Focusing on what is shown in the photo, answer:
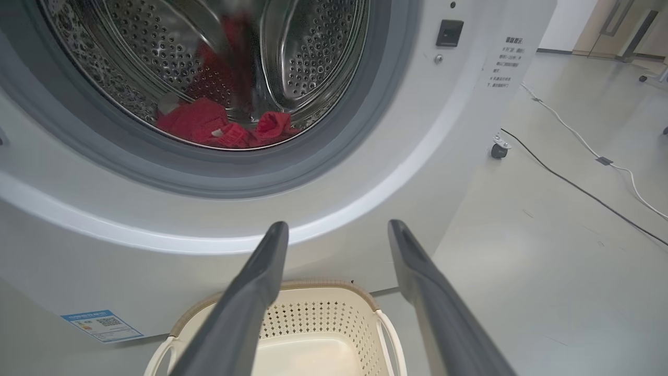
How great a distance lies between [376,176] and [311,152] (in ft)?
0.26

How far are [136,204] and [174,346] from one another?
193 mm

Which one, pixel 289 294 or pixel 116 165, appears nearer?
pixel 116 165

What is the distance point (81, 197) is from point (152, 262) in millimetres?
100

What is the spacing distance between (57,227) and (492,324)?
692 millimetres

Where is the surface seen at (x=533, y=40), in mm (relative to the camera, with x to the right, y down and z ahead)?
(160, -129, 199)

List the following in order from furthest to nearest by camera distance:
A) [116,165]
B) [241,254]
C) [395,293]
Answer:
[395,293], [241,254], [116,165]

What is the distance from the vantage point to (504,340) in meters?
0.50

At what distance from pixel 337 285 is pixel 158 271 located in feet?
0.73

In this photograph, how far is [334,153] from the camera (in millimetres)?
252

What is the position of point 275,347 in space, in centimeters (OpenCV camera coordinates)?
(-9.7, 23.7, 40.5)

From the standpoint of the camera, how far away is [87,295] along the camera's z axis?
0.975ft

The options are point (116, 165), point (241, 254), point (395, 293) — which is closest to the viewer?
point (116, 165)

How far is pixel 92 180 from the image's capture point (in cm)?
21.5

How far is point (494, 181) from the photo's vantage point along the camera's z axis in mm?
889

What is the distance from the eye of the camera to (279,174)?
0.25m

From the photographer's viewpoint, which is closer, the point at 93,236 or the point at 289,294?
the point at 93,236

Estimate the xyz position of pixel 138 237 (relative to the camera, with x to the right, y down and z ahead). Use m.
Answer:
(-0.203, 0.040, 0.258)

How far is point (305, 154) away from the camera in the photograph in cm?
25.5

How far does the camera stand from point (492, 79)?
0.720 feet

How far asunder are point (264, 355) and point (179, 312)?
5.67 inches

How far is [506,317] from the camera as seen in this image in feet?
1.77

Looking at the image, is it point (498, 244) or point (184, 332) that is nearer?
point (184, 332)
